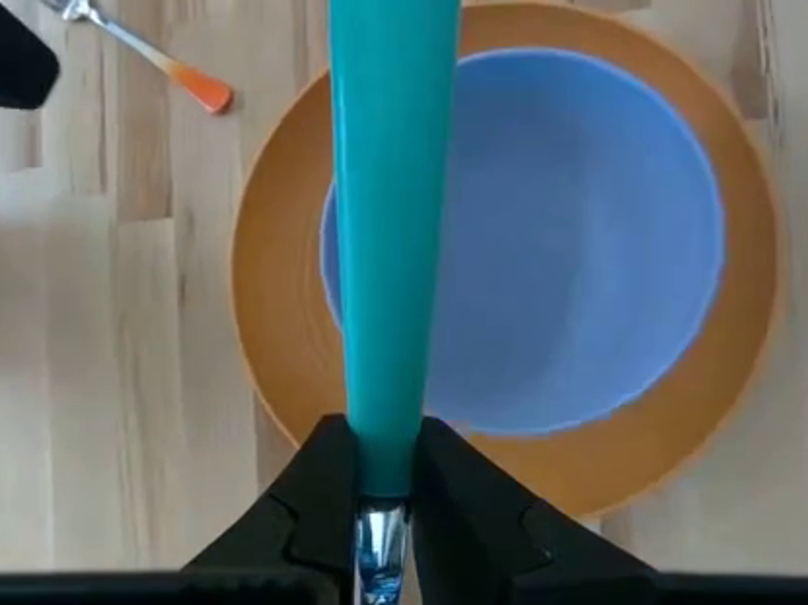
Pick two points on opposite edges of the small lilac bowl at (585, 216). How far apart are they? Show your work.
Real span ~ 13.7 cm
Edges: (565, 427), (599, 61)
Apparent span = sqrt((599 - 565)**2 + (427 - 61)**2) = 368 px
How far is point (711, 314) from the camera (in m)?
0.281
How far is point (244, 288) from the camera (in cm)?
32.3
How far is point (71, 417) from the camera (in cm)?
38.1
